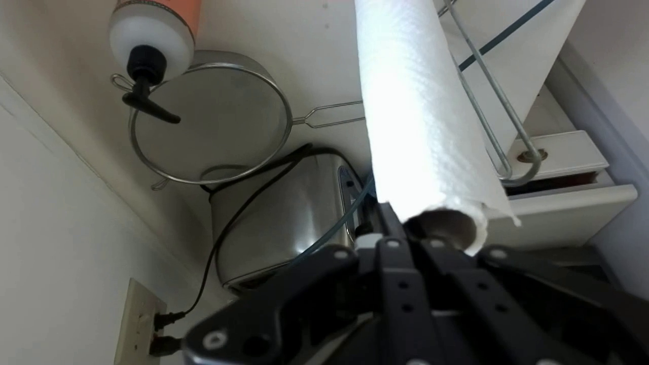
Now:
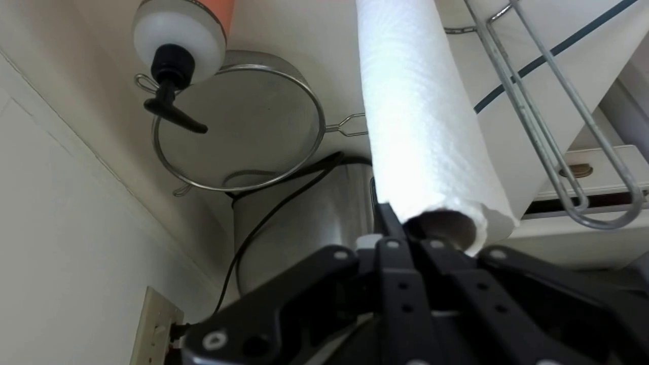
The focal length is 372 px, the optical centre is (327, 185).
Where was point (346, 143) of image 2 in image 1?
[313, 134]
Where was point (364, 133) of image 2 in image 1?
[329, 124]
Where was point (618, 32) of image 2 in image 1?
[548, 26]
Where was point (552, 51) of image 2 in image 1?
[490, 44]
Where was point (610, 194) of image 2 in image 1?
[564, 176]
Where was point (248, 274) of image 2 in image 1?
[227, 263]
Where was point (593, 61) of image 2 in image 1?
[529, 52]
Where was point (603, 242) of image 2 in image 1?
[560, 220]
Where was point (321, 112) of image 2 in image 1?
[287, 106]
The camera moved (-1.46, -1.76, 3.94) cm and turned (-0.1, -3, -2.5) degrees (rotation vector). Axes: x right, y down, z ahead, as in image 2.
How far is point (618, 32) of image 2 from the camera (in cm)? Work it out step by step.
Match in image 1: (548, 26)
Lens distortion: small
Corrected for the turn = (548, 26) rotated by (0.1, 3, 2.5) degrees = (582, 30)
Shift in x = 582 − 618 = -36 px
Pixels from centre = 582 − 327 = 255 px
Depth = (focal length × move right − pixels from centre × move ahead) / shift = (372 × (-1.46) − 255 × 3.94) / (-36) = (-543.12 − 1004.7) / (-36) = -1547.82 / (-36) = 43.0 cm
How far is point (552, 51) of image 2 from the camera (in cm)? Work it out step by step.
Match in image 1: (490, 44)
Lens distortion: small
Corrected for the turn = (490, 44) rotated by (0.1, 3, 2.5) degrees = (520, 48)
Shift in x = 520 − 552 = -32 px
Pixels from centre = 520 − 327 = 193 px
Depth = (focal length × move right − pixels from centre × move ahead) / shift = (372 × (-1.46) − 193 × 3.94) / (-32) = (-543.12 − 760.42) / (-32) = -1303.54 / (-32) = 40.7 cm
